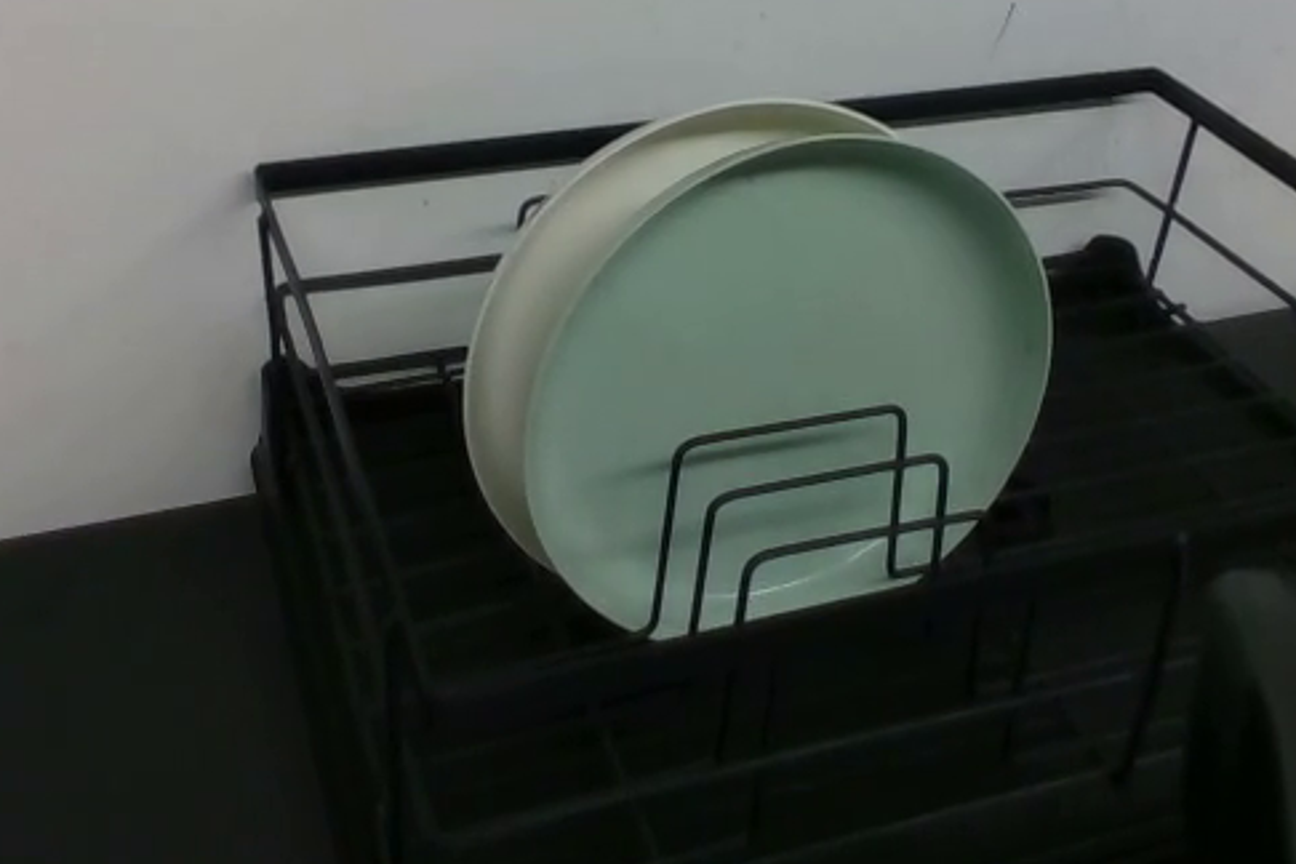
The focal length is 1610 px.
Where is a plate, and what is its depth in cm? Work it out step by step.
Position in the image: (790, 329)
Edges: (526, 480), (1033, 255)
Size in the image = √((1033 - 526)² + (480 - 255)²) = 555 px
Actual size ≈ 19.2 cm
Depth = focal length × actual size / size in the image = 1610 × 19.2 / 555 = 55.7 cm
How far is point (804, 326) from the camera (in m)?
0.567
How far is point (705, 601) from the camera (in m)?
0.578
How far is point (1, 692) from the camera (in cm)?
58.9
